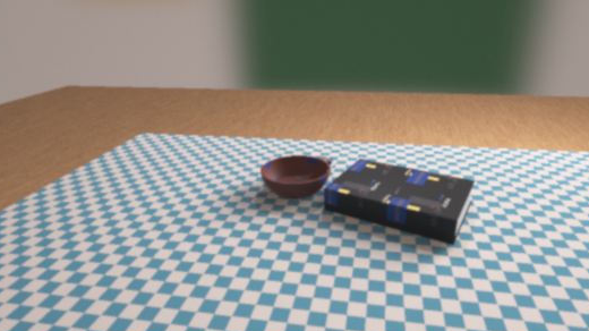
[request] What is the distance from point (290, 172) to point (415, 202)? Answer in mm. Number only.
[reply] 221
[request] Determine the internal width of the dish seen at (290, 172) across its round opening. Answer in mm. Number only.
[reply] 100
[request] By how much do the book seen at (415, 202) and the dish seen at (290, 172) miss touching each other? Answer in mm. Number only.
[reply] 15
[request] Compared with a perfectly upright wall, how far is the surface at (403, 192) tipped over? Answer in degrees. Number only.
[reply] 90
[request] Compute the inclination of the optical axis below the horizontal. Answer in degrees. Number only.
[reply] 23
